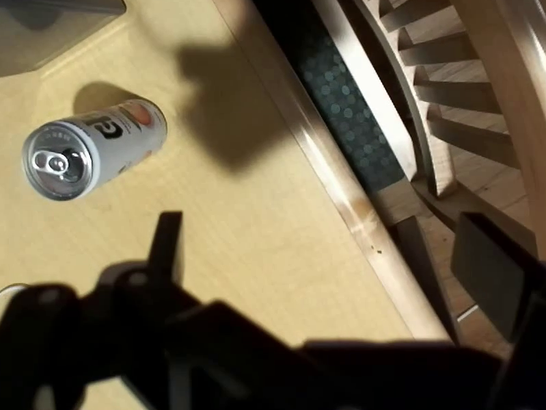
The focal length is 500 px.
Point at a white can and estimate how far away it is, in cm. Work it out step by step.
Location: (80, 148)
Endpoints: (86, 114), (105, 182)
Size in pixels = sqrt((105 - 86)^2 + (182 - 114)^2) = 71 px
Actual size: about 5.0 cm
Distance = focal length * actual size / size in pixels = 500 * 5.0 / 71 = 35.2 cm
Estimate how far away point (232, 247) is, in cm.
48.8
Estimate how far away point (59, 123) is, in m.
0.340
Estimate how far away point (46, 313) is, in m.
0.101
